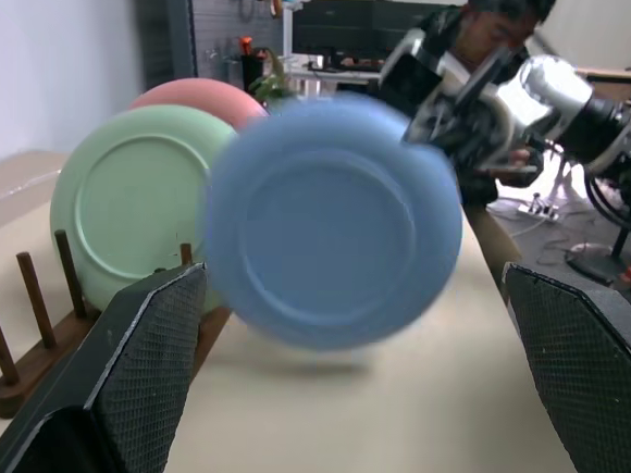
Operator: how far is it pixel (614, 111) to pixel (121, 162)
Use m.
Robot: It's about 0.423m.
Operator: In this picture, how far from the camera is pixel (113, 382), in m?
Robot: About 0.060m from the camera.
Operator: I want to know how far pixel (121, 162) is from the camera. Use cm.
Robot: I'd say 34.6cm.
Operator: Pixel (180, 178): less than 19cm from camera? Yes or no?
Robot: No
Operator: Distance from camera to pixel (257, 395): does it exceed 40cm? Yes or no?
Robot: No
